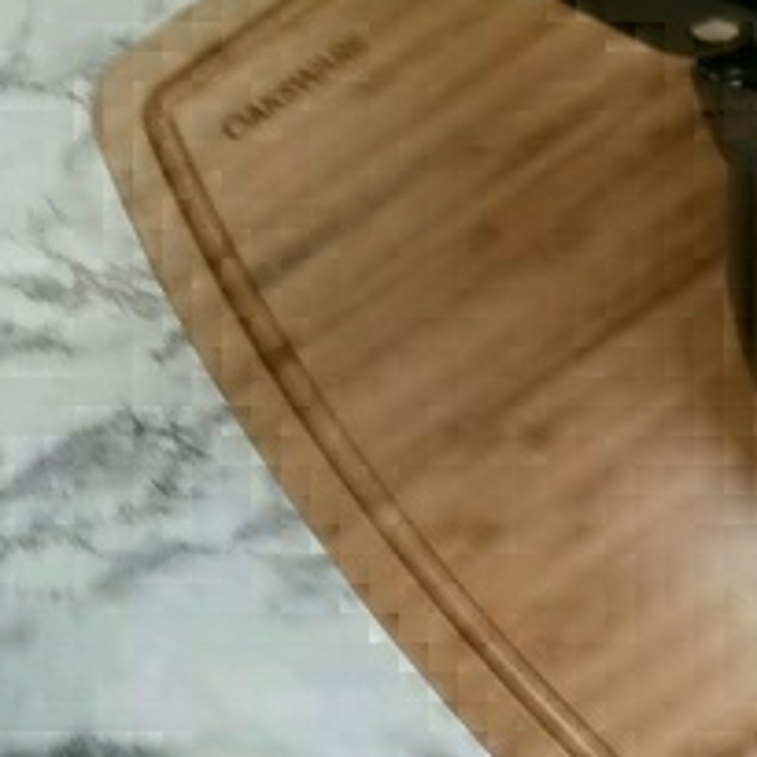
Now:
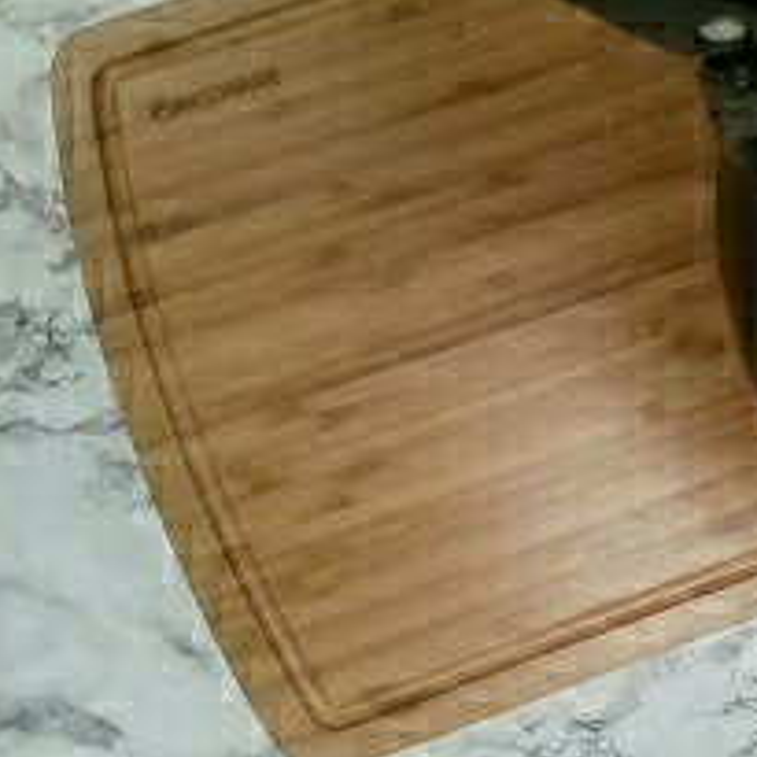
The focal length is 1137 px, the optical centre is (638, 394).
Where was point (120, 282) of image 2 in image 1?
[242, 346]
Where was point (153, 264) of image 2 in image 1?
[276, 311]
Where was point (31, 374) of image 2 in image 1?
[167, 489]
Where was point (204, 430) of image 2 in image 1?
[395, 492]
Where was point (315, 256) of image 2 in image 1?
[462, 245]
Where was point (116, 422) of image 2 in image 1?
[287, 517]
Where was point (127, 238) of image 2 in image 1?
[236, 290]
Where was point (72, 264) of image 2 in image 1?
[179, 346]
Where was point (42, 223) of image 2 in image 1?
[131, 308]
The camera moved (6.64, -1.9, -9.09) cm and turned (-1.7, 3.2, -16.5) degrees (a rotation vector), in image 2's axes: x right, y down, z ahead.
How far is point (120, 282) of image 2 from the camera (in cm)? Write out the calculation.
In image 1: (242, 346)
Lens distortion: small
Without the rotation = (242, 346) rotated by (1.7, -3.2, 16.5) degrees = (205, 189)
Disparity in y = 189 − 282 = -93 px
Pixels from centre = 189 − 394 = -205 px
Depth = (focal length × move down − pixels from centre × move ahead) / disparity = (1137 × (-1.9) − (-205) × (-9.09)) / (-93) = (-2160.3 − 1863.45) / (-93) = -4023.75 / (-93) = 43.3 cm
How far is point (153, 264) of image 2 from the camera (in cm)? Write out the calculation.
In image 1: (276, 311)
Lens distortion: small
Without the rotation = (276, 311) rotated by (1.7, -3.2, 16.5) degrees = (249, 165)
Disparity in y = 165 − 264 = -99 px
Pixels from centre = 165 − 394 = -229 px
Depth = (focal length × move down − pixels from centre × move ahead) / disparity = (1137 × (-1.9) − (-229) × (-9.09)) / (-99) = (-2160.3 − 2081.61) / (-99) = -4241.91 / (-99) = 42.8 cm
